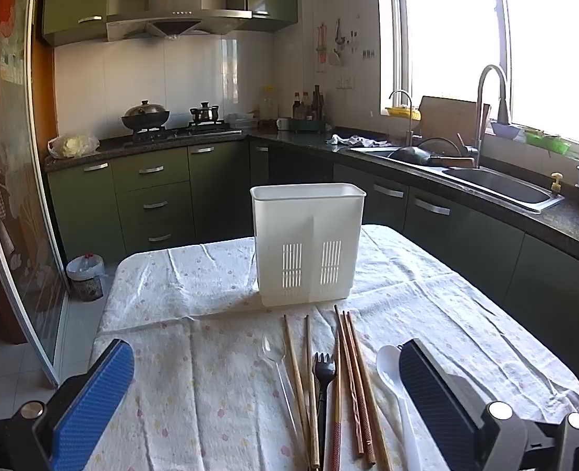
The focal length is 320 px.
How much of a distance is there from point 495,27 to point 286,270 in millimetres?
1529

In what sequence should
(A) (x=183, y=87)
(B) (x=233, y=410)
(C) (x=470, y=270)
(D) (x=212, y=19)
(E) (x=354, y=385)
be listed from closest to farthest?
(B) (x=233, y=410)
(E) (x=354, y=385)
(C) (x=470, y=270)
(D) (x=212, y=19)
(A) (x=183, y=87)

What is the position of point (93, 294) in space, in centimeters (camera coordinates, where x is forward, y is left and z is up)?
(158.6, 112.8, -32.9)

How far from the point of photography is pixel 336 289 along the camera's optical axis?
45.4 centimetres

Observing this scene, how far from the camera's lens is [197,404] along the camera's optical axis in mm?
281

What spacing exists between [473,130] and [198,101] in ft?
6.29

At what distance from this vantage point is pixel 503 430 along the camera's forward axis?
2.19 inches

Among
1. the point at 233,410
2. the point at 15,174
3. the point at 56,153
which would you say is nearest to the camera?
the point at 233,410

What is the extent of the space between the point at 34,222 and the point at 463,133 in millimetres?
2039

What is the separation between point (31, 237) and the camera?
3.762ft

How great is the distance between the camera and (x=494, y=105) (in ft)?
3.79

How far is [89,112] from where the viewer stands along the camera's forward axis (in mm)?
1857

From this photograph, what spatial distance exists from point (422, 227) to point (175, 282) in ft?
2.43

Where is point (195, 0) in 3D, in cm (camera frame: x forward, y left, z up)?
(166.6, 58.9, 159.0)

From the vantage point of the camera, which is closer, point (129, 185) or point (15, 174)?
point (15, 174)

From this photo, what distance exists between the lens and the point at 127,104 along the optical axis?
198.1cm

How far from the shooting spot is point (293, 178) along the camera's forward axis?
1.59 meters

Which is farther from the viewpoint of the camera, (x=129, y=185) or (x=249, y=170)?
(x=249, y=170)

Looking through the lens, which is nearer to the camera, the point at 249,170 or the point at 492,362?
the point at 492,362

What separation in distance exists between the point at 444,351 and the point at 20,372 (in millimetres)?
1639

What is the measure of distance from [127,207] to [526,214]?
1.92 m

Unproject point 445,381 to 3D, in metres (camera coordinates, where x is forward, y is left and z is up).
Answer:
(0.081, -0.047, -0.043)

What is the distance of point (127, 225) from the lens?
1.80 m
